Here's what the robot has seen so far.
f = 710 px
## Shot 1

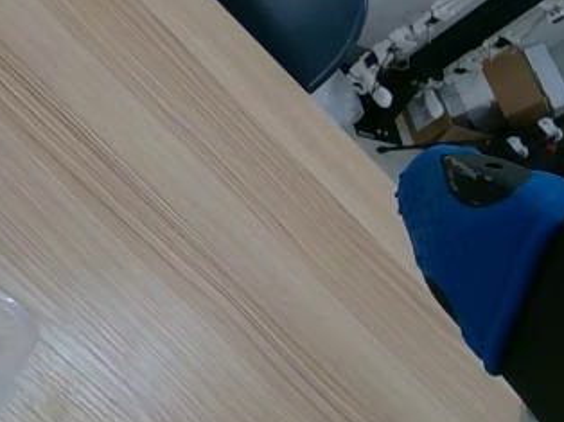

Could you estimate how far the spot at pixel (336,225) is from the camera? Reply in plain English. Estimated at 56.5 cm.
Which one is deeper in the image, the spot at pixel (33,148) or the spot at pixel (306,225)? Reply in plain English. The spot at pixel (306,225) is deeper.
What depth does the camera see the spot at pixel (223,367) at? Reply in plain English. Maybe 43.1 cm.
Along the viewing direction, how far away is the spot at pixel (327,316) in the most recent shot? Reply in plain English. It's 51.5 cm away.
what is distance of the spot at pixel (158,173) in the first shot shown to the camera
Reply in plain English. That's 45.8 cm.
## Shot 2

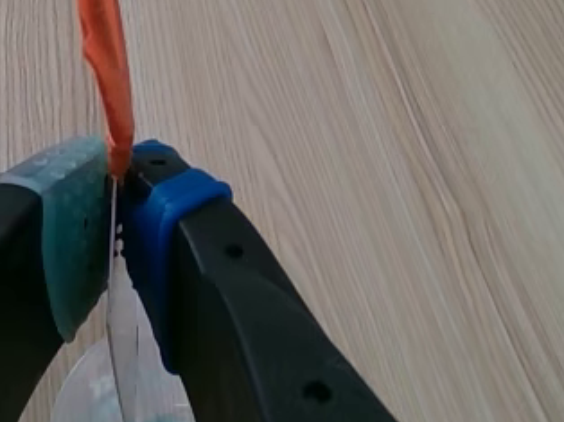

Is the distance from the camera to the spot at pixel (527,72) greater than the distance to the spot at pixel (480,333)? Yes
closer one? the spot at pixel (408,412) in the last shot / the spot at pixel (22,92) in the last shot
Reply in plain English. That's the spot at pixel (408,412) in the last shot.
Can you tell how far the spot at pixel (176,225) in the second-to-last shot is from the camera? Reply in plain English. Around 45.0 cm.
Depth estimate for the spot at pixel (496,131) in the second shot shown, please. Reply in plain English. About 45.0 cm from the camera.
